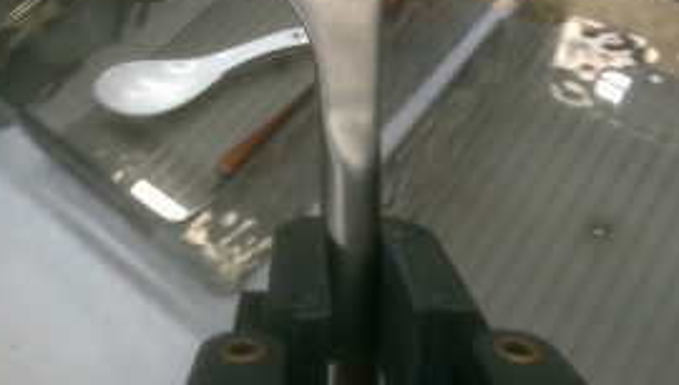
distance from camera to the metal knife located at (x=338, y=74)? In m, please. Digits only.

0.089

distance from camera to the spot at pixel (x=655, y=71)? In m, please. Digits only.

0.311

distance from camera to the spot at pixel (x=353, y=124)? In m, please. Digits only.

0.087

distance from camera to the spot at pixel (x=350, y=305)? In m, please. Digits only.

0.088

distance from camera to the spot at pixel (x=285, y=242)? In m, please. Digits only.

0.087

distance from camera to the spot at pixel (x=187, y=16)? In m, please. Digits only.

0.355

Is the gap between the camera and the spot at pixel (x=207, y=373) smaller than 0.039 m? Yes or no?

no

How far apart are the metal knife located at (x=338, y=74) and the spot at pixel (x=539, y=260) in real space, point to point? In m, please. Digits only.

0.198

